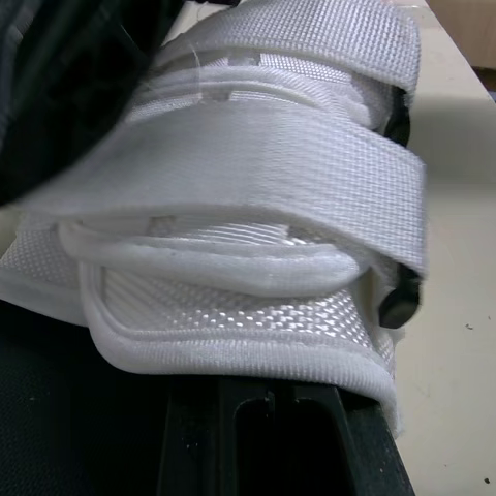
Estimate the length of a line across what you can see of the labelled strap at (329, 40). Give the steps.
Physical span ≈ 5.3 cm
Edge pixels: (194, 27), (419, 49)
Span in the image = √((419 − 194)² + (49 − 27)²) = 226 px
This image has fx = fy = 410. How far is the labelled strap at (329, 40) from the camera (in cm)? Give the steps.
Distance from the camera = focal length × physical span / span in the image = 410 × 5.3 / 226 = 9.6 cm
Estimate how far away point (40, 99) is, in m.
0.065
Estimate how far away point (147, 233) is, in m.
0.072
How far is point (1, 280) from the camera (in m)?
0.095
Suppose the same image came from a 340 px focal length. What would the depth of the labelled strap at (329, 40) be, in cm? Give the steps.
Distance from the camera = focal length × physical span / span in the image = 340 × 5.3 / 226 = 8.0 cm
